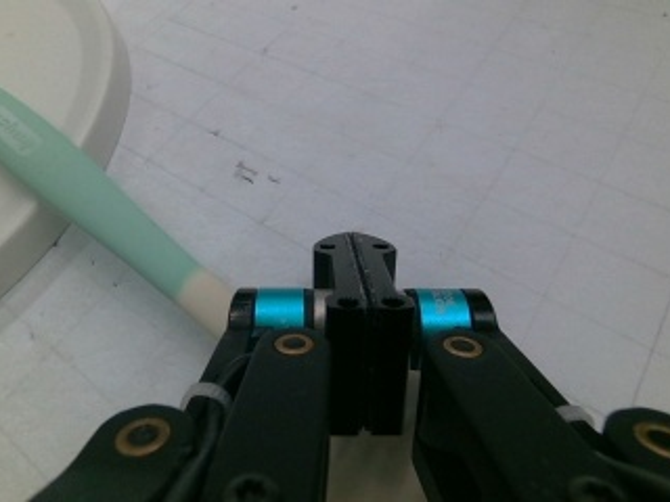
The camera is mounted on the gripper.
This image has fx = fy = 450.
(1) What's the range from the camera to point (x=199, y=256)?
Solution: 12.4 centimeters.
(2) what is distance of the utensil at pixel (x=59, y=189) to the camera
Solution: 11.6 centimeters.
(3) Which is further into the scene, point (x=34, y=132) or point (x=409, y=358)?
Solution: Point (x=34, y=132).
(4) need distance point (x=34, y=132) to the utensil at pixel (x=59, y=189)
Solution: 2.0 centimeters.
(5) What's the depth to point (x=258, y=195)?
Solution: 13.4 centimeters.
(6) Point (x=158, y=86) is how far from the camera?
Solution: 16.0 centimeters.
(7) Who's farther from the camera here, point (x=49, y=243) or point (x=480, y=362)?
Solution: Point (x=49, y=243).
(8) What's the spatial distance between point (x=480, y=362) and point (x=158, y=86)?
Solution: 14.7 centimeters.
